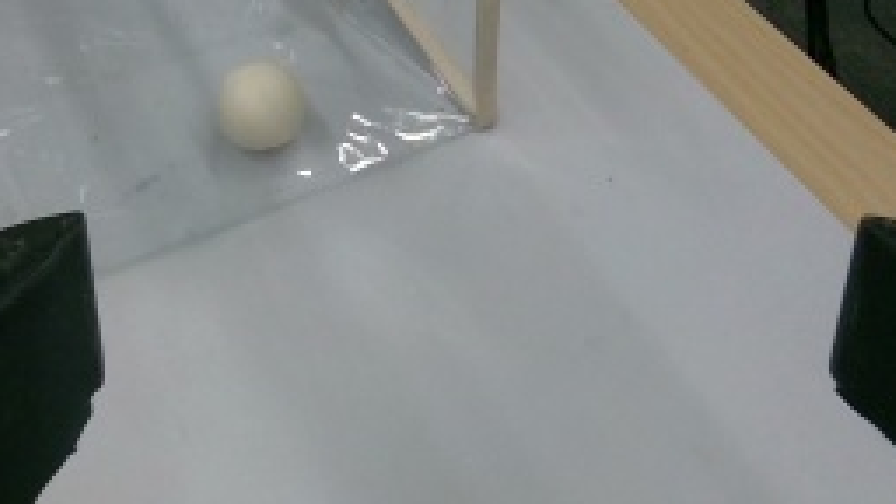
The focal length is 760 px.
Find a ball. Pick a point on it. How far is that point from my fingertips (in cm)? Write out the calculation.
Where the fingertips would meet: pixel (461, 239), depth ≈ 11.2 cm
Ball: pixel (257, 103), depth ≈ 34.2 cm
Ahead = object depth - fingertip depth = 34.2 - 11.2 = 23.0 cm
Right of the fingertips ≈ -7.3 cm
Down from the fingertips ≈ -4.8 cm
Distance = √(ahead² + right² + down²) = √(23.0² + (-7.3)² + (-4.8)²) = 24.6 cm
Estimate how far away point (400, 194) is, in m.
0.342
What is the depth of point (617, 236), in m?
0.336
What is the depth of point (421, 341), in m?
0.300
